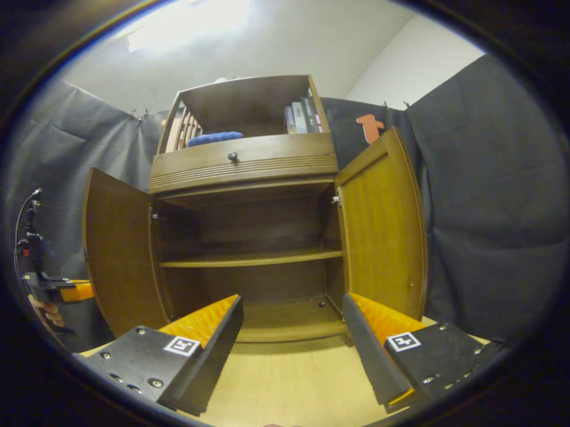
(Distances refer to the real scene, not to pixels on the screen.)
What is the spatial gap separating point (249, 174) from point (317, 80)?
212.3cm

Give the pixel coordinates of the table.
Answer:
[289, 379]

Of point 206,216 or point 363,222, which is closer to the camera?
point 363,222

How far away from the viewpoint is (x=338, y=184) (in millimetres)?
461

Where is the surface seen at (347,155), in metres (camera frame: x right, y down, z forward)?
(0.317, -0.337, 0.895)

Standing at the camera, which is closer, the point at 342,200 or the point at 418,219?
the point at 418,219

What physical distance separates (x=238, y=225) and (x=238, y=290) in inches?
13.25

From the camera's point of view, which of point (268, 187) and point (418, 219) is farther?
point (268, 187)

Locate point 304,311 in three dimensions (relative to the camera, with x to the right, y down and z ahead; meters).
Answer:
(0.073, 0.431, 0.651)

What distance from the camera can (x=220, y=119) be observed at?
2.736ft

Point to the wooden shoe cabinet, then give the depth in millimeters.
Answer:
(244, 160), 463 millimeters

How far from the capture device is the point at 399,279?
0.772ft

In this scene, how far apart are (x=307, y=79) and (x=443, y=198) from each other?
94.7 centimetres

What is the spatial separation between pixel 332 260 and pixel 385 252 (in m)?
0.371

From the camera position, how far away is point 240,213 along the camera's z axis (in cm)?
77.8

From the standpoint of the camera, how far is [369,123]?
945 mm

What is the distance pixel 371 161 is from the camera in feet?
0.959

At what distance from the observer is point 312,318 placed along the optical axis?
576mm

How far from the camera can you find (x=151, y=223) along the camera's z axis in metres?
0.436
